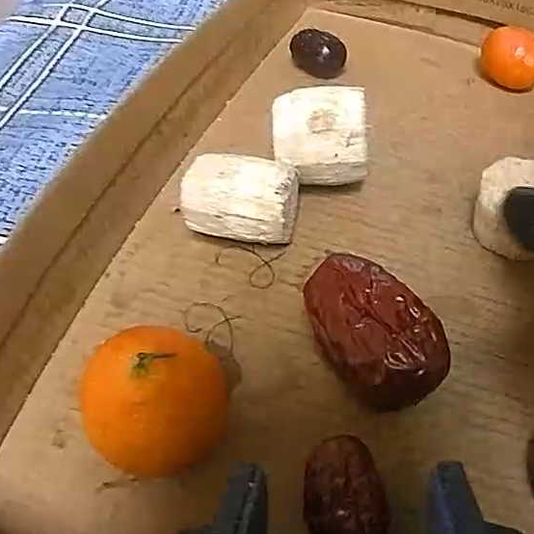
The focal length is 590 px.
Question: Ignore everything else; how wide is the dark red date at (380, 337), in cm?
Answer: 2.7 cm

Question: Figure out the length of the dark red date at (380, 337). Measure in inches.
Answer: 1.7 in

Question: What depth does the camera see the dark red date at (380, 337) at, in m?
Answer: 0.141 m

